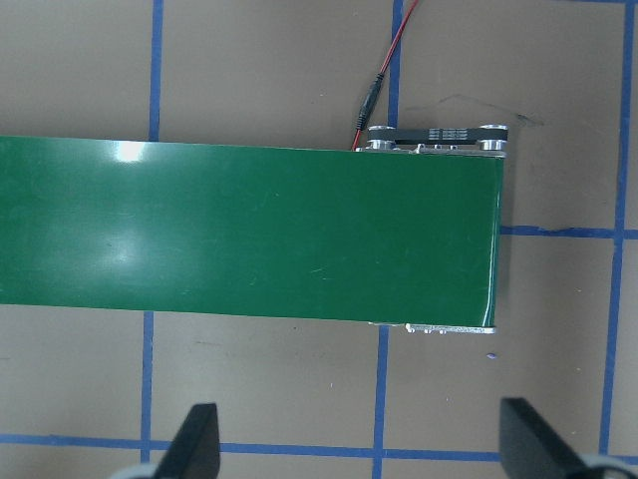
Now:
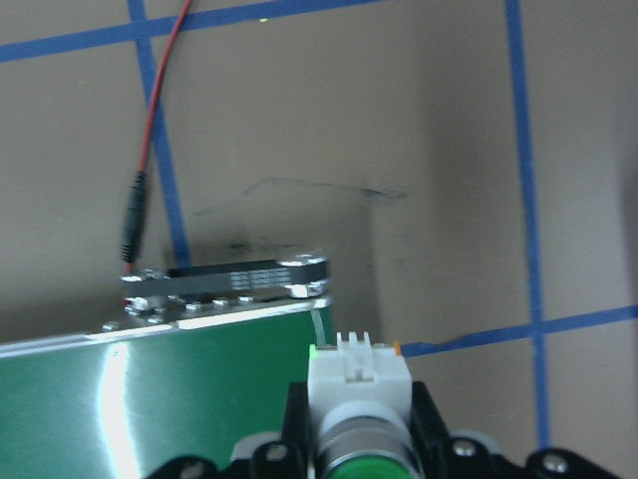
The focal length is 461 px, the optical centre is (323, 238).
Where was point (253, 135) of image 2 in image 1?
[454, 66]
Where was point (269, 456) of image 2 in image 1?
on the gripper
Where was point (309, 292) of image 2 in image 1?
[495, 146]
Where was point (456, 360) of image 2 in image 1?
[559, 244]
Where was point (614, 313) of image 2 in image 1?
out of view
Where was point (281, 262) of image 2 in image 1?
[476, 130]
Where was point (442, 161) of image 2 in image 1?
[571, 105]
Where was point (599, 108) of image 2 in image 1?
out of view
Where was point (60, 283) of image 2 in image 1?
[310, 136]
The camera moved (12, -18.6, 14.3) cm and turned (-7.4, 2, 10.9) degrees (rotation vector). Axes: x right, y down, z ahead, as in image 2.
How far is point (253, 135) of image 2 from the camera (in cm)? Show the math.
In image 1: (454, 66)
Lens distortion: small
Without the rotation = (454, 66) rotated by (7.4, -2, -10.9) degrees = (402, -26)
Shift in y = -26 − 135 = -161 px
Pixels from centre = -26 − 238 = -264 px
Depth = (focal length × move down − pixels from centre × move ahead) / shift = (461 × (-18.6) − (-264) × 14.3) / (-161) = (-8574.6 − (-3775.2)) / (-161) = -4799.4 / (-161) = 29.8 cm
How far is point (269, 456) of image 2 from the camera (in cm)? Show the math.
In image 1: it moves with the camera, so can't triangulate
Estimated depth ≈ 11.0 cm
